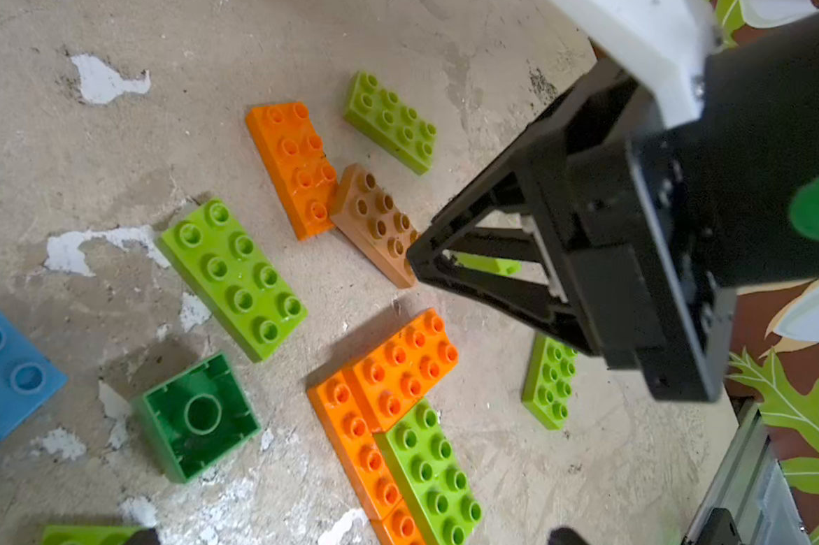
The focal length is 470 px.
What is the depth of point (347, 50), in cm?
29.1
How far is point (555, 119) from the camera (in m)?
0.13
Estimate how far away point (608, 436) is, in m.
0.36
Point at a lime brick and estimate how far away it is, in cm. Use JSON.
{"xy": [208, 247], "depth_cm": 19.5}
